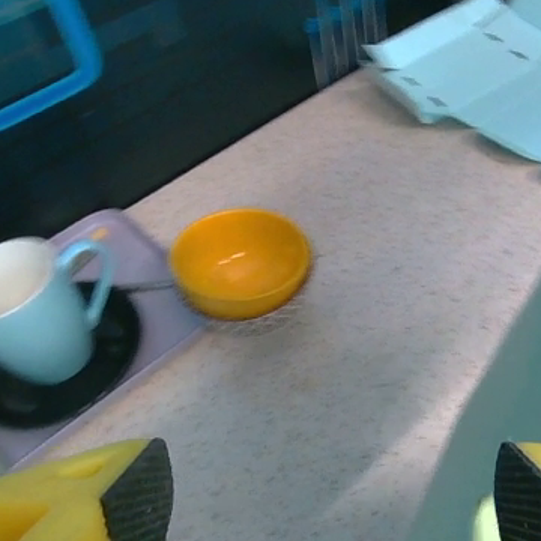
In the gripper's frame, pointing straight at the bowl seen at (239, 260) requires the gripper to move down.
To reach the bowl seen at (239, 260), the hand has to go left.
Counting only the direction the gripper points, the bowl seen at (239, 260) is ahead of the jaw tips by 38.4 centimetres.
